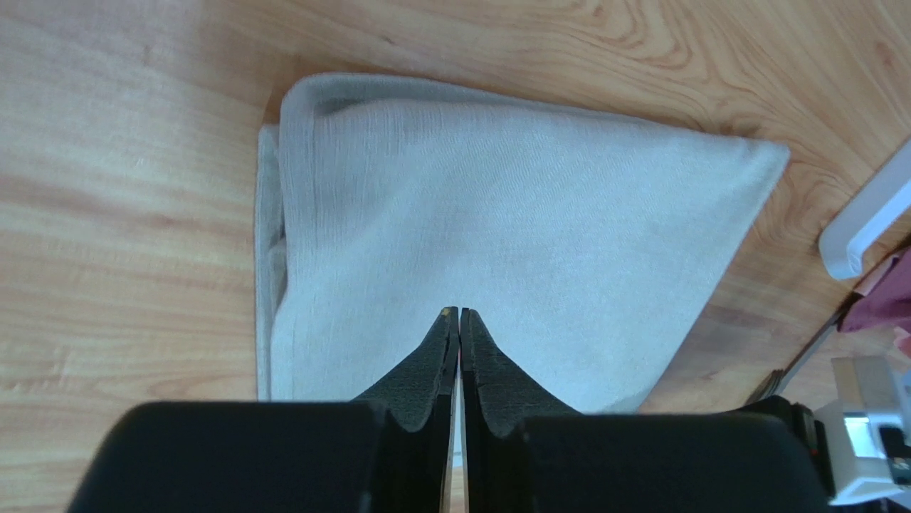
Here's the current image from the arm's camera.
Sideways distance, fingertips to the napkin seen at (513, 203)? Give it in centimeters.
That's 2.3 cm to the right.
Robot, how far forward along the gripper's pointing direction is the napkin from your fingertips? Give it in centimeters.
Around 7.1 cm forward.
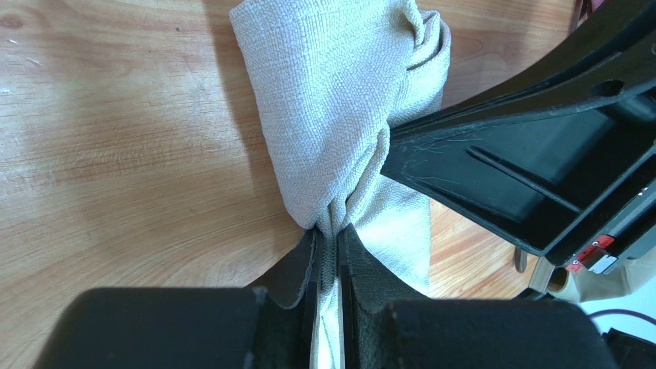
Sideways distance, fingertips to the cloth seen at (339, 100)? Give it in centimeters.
That's 0.3 cm to the right.
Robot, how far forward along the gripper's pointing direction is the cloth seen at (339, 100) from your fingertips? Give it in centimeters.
Around 1.4 cm forward.
